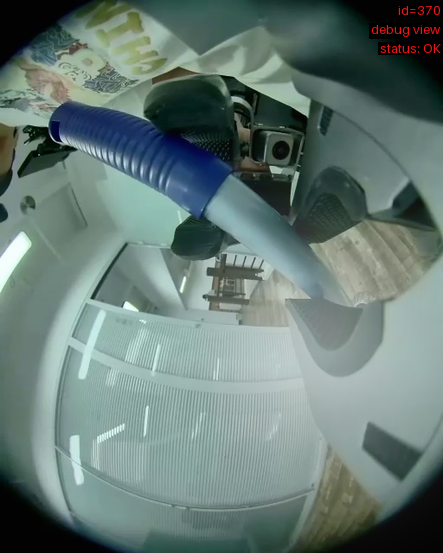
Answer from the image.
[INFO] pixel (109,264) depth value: 51.5 inches.
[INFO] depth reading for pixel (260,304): 115.2 inches.
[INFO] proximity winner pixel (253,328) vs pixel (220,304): Pixel (253,328).
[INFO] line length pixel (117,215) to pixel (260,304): 120.9 inches.
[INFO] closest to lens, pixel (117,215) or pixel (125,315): Pixel (125,315).
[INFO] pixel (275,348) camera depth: 37.7 inches.
